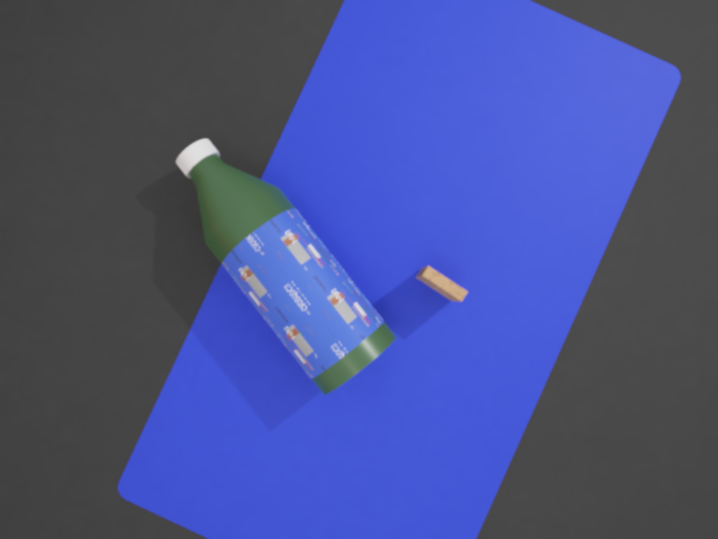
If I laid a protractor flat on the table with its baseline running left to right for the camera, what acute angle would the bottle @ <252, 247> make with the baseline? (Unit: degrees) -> 52
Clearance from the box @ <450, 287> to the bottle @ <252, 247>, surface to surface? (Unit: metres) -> 0.041
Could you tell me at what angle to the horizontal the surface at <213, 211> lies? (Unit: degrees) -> 37
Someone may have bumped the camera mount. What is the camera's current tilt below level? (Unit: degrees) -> 88
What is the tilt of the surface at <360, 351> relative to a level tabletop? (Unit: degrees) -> 14
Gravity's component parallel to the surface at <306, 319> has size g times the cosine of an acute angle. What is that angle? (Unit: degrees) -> 77
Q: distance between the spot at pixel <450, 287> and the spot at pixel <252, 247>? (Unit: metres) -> 0.143
